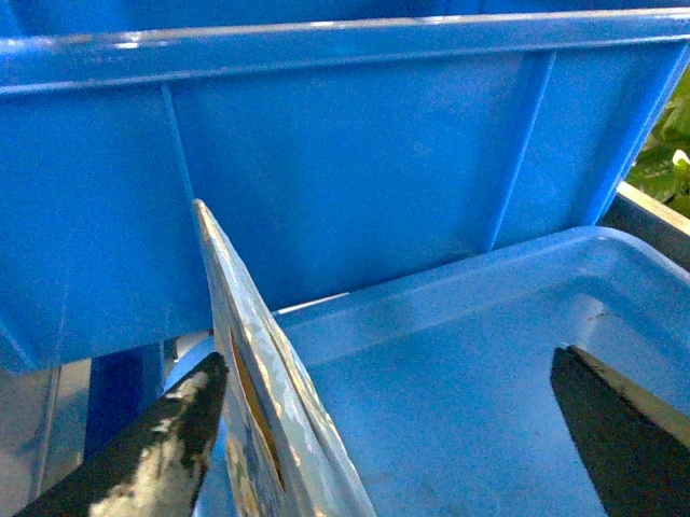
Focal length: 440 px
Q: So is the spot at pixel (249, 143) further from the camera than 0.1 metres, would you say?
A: yes
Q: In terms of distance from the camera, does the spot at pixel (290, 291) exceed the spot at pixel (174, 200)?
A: yes
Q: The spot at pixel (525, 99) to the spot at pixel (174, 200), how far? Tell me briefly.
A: About 0.190 metres.
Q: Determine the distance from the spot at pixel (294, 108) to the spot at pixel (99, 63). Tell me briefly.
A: I get 0.074 metres.
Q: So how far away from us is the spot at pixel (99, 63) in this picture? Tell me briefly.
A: Its depth is about 0.147 metres.
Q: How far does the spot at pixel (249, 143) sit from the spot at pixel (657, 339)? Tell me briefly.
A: It comes to 0.287 metres.
